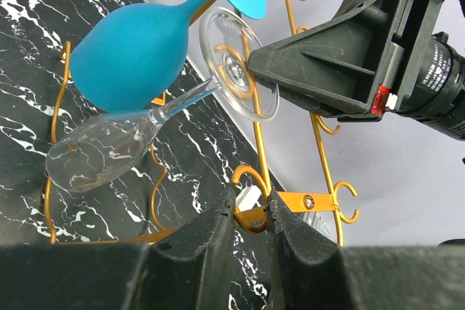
The TCP must translate sideways to align with the rack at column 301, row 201, by 3.3 cm right.
The forward distance from the fingertips along the gripper's axis to the rack is 0.9 cm.
